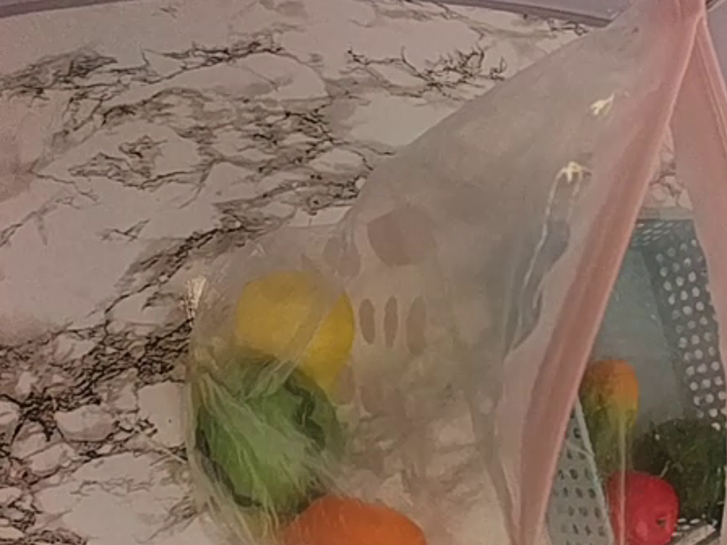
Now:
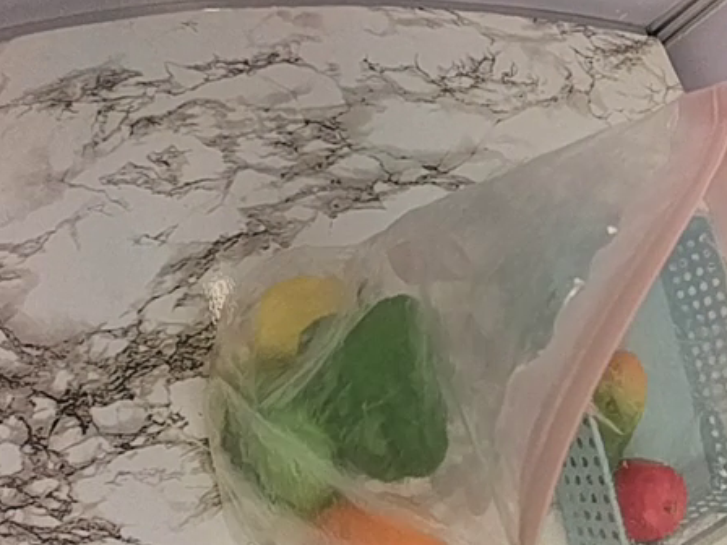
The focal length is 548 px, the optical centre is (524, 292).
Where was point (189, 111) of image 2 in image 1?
[164, 100]
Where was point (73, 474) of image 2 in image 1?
[37, 483]
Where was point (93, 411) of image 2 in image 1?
[57, 416]
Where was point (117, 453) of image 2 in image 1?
[83, 461]
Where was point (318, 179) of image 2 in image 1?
[298, 174]
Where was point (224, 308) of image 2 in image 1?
[198, 307]
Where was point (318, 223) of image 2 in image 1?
[297, 219]
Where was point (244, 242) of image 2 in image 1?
[218, 239]
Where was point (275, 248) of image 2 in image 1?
[250, 245]
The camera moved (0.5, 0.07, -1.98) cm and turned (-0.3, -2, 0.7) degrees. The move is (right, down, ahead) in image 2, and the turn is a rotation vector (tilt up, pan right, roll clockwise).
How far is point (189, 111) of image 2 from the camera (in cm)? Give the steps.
Match in image 1: (164, 100)
Lens distortion: too large to triangulate
Estimated depth ~ 36.2 cm
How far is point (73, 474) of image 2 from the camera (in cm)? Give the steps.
Match in image 1: (37, 483)
Lens distortion: too large to triangulate
Estimated depth ~ 25.7 cm
